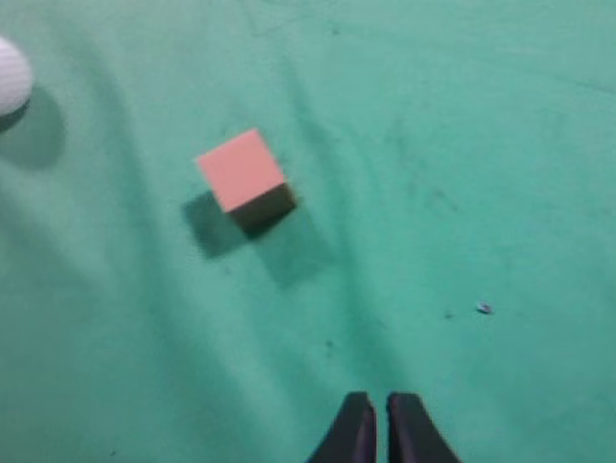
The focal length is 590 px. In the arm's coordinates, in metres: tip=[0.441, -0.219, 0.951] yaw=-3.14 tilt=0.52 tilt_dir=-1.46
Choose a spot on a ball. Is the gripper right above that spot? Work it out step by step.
Ball: at (7, 75)
Spot straight below the gripper: (391, 355)
Offset right in the picture ≈ -0.183 m
Offset up in the picture ≈ 0.134 m
Picture right, in the arm's axes = (cos(yaw), sin(yaw)) = (cos(-3.14), sin(-3.14)) = (-1.000, -0.002)
Picture up, in the arm's axes = (-sin(yaw), cos(yaw)) = (0.002, -1.000)
Move = offset right × picture right + offset up × picture up = -0.183 × (-1.000, -0.002) + 0.134 × (0.002, -1.000) = (0.183, -0.134) m
Goal = tip + move = (0.441, -0.219) + (0.183, -0.134) = (0.624, -0.353) m
Length of the move = √(0.183² + (-0.134)²) = 0.227 m
Lined up (within 0.02 m)? 0.227 ≥ 0.02, so no
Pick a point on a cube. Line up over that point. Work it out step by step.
Cube: at (243, 178)
Spot straight below the gripper: (391, 355)
Offset right in the picture ≈ -0.066 m
Offset up in the picture ≈ 0.080 m
Picture right, in the arm's axes = (cos(yaw), sin(yaw)) = (cos(-3.14), sin(-3.14)) = (-1.000, -0.002)
Picture up, in the arm's axes = (-sin(yaw), cos(yaw)) = (0.002, -1.000)
Move = offset right × picture right + offset up × picture up = -0.066 × (-1.000, -0.002) + 0.080 × (0.002, -1.000) = (0.066, -0.080) m
Goal = tip + move = (0.441, -0.219) + (0.066, -0.080) = (0.507, -0.299) m
Length of the move = √(0.066² + (-0.080)²) = 0.104 m
Already lined up (within 0.02 m)? 0.104 ≥ 0.02, so no
